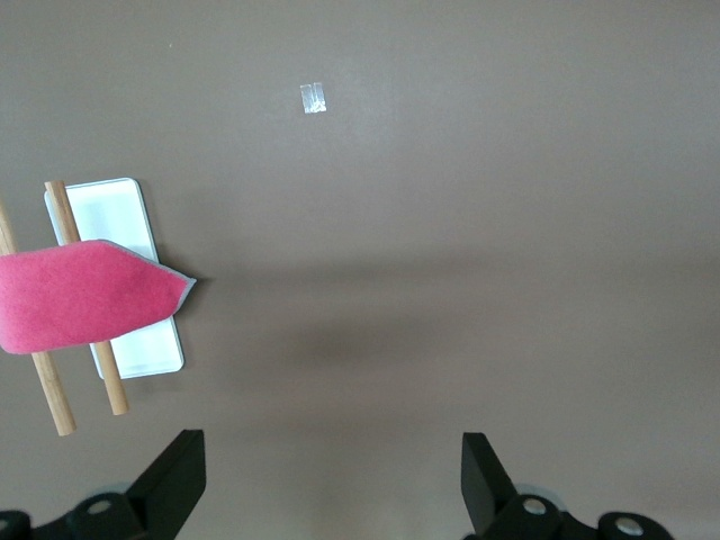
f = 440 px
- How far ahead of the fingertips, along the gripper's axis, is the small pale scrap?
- 0.341 m
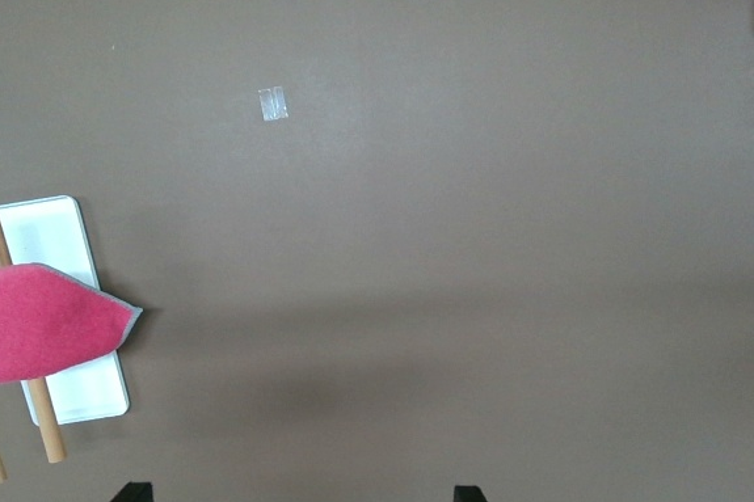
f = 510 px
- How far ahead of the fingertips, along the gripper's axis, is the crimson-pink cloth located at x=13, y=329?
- 0.262 m
